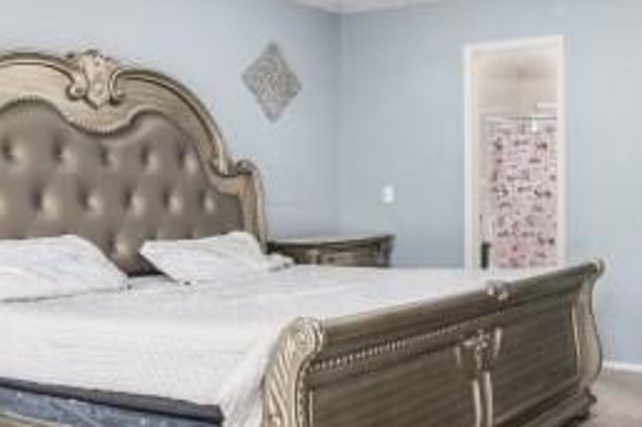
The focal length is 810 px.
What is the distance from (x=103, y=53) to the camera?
436 cm

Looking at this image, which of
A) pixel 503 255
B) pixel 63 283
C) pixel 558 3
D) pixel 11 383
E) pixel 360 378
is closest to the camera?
pixel 360 378

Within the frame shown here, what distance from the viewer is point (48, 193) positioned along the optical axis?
4.04m

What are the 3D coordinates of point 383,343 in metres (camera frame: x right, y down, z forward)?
(0.18, 0.37, 2.30)

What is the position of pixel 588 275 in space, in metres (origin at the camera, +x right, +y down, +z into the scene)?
(1.23, 0.29, 3.57)

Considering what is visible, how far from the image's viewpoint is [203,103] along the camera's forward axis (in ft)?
15.7

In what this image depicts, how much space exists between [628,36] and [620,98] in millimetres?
373

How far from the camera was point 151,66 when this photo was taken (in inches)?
181

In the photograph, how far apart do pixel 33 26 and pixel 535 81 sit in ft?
14.9

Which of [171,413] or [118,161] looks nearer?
[171,413]

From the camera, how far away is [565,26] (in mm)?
4830

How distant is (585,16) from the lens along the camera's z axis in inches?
187

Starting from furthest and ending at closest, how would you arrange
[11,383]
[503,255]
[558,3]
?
[503,255] → [558,3] → [11,383]

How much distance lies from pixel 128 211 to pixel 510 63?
3.91m

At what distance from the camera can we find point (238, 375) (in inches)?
82.6

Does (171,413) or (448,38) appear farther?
(448,38)

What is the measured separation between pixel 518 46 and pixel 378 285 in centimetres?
248

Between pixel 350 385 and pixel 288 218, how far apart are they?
10.8ft

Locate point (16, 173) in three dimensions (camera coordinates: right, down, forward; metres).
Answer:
(-1.33, -0.18, 3.93)

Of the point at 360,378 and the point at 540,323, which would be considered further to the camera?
the point at 540,323

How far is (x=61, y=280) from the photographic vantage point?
3486mm

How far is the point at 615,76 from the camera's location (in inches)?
183

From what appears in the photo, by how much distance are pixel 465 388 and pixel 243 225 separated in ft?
7.92
